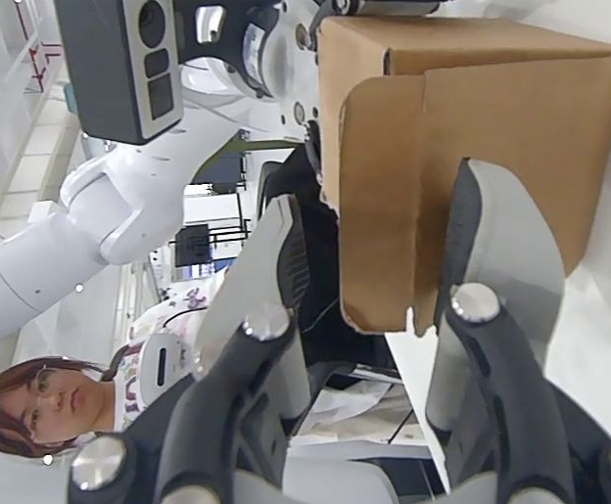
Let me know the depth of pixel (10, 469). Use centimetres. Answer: About 46 centimetres.
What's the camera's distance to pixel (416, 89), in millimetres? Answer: Its depth is about 109 millimetres.
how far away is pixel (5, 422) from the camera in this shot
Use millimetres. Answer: Estimated at 943 millimetres.
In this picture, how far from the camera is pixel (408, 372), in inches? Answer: 16 inches from the camera.
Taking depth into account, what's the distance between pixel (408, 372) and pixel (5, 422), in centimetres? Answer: They're about 84 centimetres apart.
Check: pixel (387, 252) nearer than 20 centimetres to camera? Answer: yes
